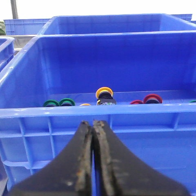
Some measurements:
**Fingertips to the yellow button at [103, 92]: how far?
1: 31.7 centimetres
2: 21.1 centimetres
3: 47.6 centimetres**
1: 31.7 centimetres

